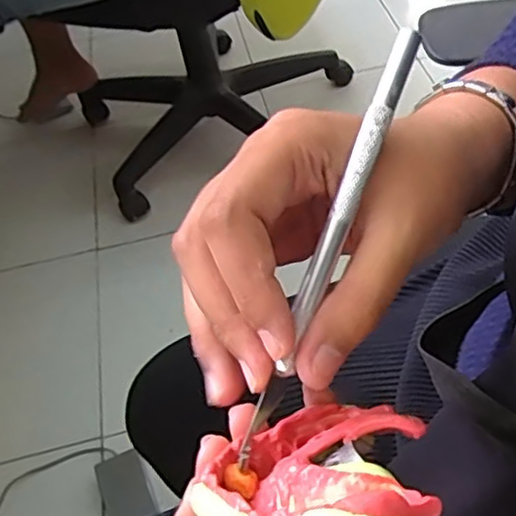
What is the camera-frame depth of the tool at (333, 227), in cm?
19.8
